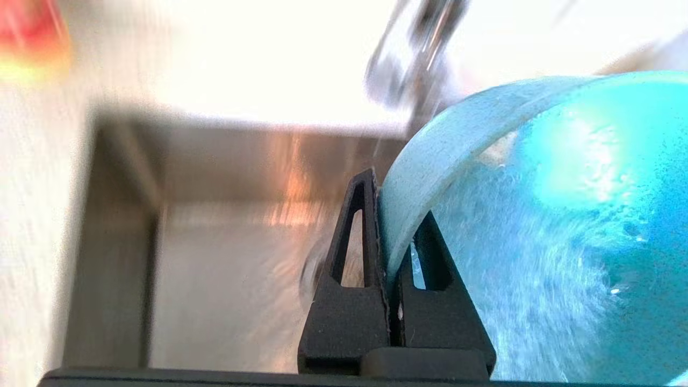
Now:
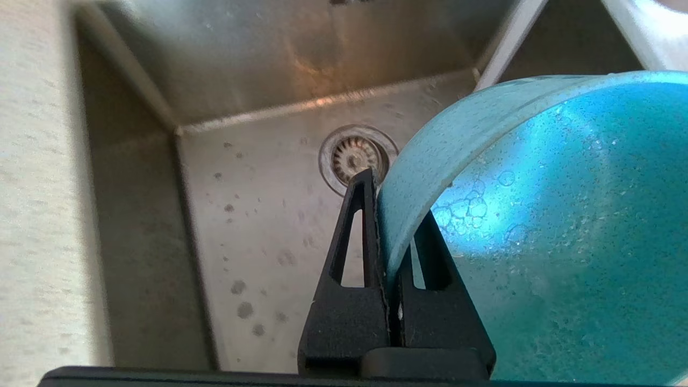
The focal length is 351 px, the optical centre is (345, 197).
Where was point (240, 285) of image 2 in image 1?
out of view
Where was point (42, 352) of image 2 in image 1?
out of view
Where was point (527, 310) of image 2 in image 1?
out of view
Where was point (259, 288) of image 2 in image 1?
out of view
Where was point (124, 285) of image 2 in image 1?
out of view
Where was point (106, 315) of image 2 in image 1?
out of view
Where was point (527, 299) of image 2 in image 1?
out of view
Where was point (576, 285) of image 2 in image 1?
out of view
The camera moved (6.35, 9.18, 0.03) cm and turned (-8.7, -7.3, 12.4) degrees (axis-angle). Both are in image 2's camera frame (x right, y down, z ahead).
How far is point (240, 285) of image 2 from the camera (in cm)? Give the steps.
Same point in image 1: out of view, so can't triangulate
Estimated depth: about 42.6 cm
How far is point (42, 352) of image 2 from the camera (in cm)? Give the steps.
Same point in image 1: out of view, so can't triangulate
Estimated depth: about 19.4 cm
